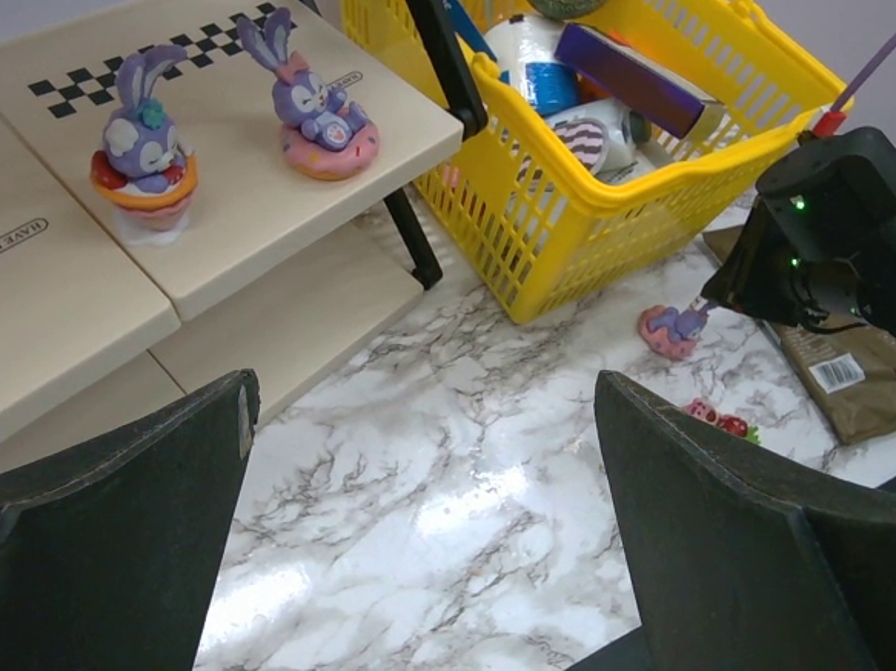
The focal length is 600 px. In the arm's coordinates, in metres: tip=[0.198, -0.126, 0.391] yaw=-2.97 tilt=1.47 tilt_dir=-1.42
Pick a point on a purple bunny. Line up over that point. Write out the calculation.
Purple bunny: pixel (143, 149)
Spot straight below the gripper: (354, 605)
Offset right in the image ≈ -0.125 m
Offset up in the image ≈ 0.150 m
Image right, in the arm's axes = (cos(yaw), sin(yaw)) = (cos(-2.97), sin(-2.97)) = (-0.985, -0.171)
Image up, in the arm's axes = (-sin(yaw), cos(yaw)) = (0.171, -0.985)
Move = offset right × image right + offset up × image up = -0.125 × (-0.985, -0.171) + 0.150 × (0.171, -0.985) = (0.149, -0.126) m
Goal = tip + move = (0.198, -0.126) + (0.149, -0.126) = (0.347, -0.252) m
Length of the move = √(0.149² + (-0.126)²) = 0.195 m
Lined up before moving (within 0.02 m)? 0.195 ≥ 0.02, so no
